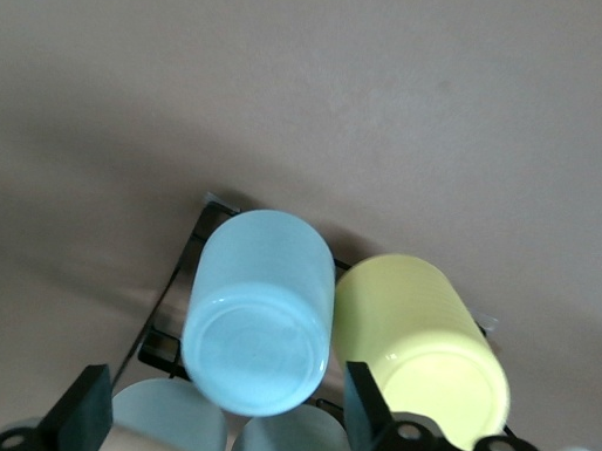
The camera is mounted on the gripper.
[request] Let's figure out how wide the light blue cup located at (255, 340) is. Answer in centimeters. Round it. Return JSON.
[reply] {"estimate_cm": 6}
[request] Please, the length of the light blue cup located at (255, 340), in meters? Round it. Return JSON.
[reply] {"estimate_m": 0.10}
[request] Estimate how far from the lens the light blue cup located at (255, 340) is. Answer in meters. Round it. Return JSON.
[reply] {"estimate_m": 0.19}
